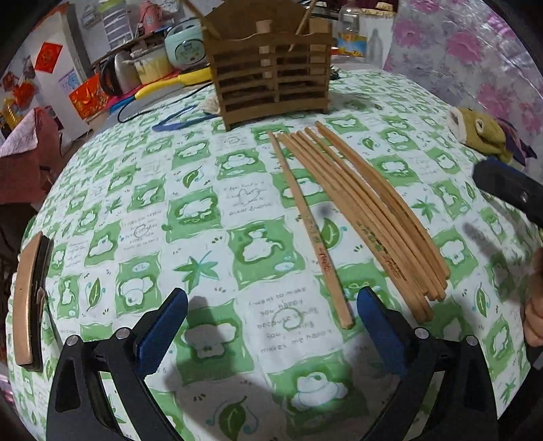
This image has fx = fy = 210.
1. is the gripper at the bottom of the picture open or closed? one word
open
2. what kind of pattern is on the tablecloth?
green and white checks with leaves
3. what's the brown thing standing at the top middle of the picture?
a slatted wooden holder
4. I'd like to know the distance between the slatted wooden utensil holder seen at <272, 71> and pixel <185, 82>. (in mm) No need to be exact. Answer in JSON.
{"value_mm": 407}
